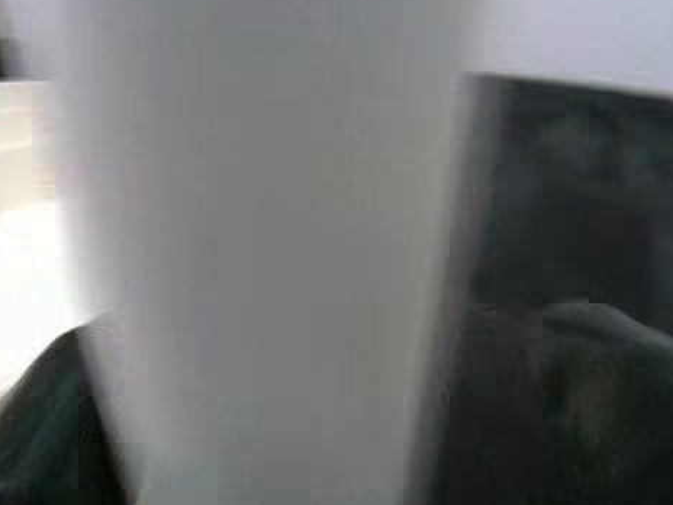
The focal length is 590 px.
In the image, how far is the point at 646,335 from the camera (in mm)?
74

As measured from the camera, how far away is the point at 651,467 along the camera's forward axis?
6.7 centimetres

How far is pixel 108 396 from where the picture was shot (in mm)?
65

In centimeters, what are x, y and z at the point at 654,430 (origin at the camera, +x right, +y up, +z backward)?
(3.6, -2.0, -6.6)

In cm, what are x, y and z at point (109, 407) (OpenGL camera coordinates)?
(-2.6, -1.7, -6.4)

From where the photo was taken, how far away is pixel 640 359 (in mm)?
70

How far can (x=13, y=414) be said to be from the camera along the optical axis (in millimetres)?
61

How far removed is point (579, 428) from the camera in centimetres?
7.6

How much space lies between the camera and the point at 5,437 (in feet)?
0.192

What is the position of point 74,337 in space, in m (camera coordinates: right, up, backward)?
(-0.032, -0.010, -0.070)

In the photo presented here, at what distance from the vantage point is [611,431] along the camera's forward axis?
0.072 m

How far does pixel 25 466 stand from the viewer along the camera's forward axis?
0.185ft
